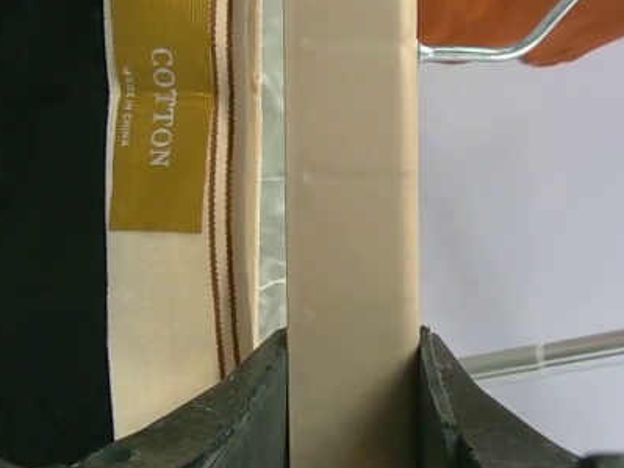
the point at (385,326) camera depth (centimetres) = 12.4
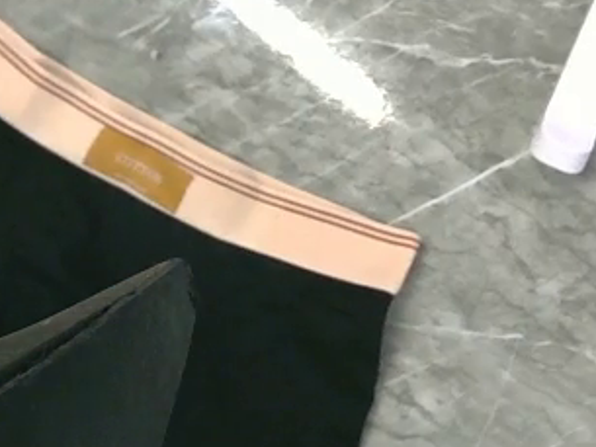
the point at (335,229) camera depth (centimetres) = 40.2
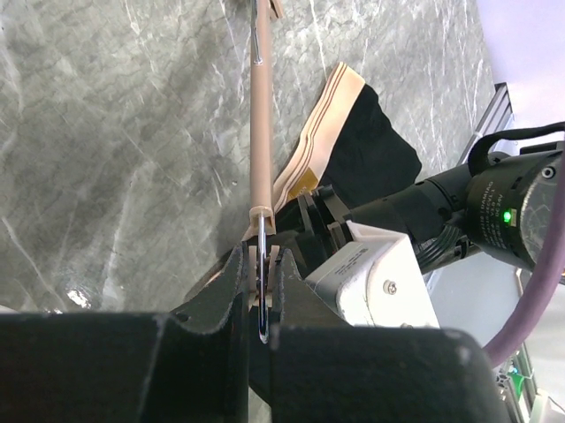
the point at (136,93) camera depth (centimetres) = 23.2
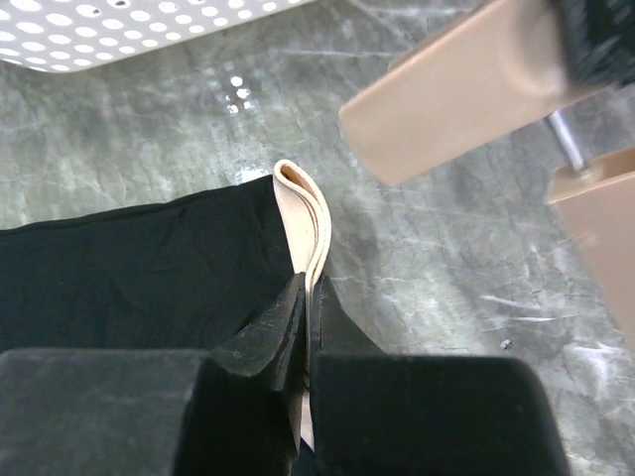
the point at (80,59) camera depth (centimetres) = 16.7
